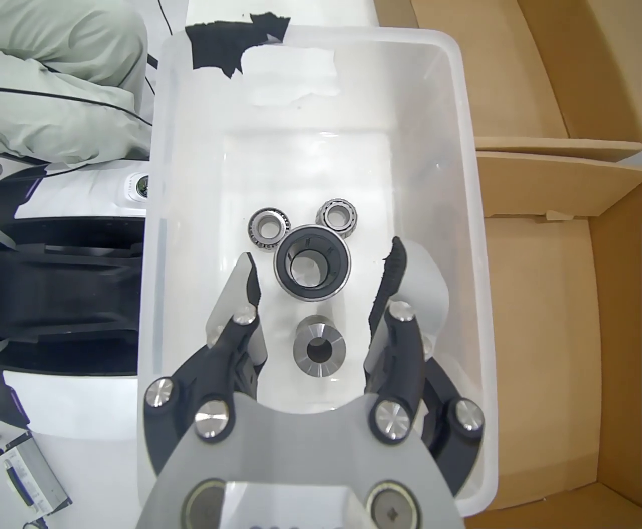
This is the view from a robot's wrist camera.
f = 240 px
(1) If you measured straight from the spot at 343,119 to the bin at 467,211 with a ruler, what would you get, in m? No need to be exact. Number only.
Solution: 0.15
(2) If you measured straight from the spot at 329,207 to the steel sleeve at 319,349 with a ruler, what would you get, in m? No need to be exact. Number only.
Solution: 0.12
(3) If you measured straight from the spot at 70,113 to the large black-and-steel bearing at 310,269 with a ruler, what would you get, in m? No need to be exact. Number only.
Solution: 0.53
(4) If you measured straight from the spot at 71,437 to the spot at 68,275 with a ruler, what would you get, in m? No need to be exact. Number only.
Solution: 0.32
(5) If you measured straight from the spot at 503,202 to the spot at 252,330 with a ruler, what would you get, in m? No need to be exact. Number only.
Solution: 0.24
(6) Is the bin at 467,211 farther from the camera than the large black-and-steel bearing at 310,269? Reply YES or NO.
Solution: NO
